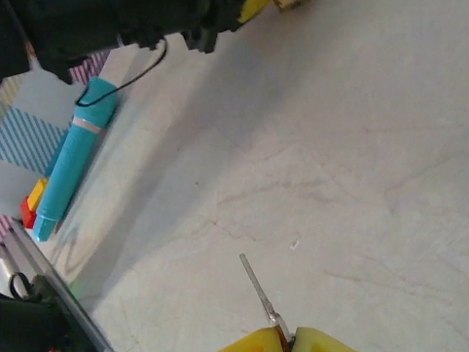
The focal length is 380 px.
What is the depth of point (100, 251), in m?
0.433
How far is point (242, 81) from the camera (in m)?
0.367
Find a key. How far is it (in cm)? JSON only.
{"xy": [262, 294], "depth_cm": 26.3}
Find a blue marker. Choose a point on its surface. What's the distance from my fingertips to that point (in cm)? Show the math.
Where the fingertips would meet: pixel (285, 351), depth ≈ 9.3 cm
Blue marker: pixel (71, 158), depth ≈ 50.8 cm
Forward = object depth − fingertip depth = 50.8 − 9.3 = 41.5 cm
Right of the fingertips ≈ -28.0 cm
Down from the fingertips ≈ -10.0 cm
Distance = √(forward² + right² + down²) = √(41.5² + (-28.0)² + (-10.0)²) = 51.1 cm
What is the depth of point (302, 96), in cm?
31.0
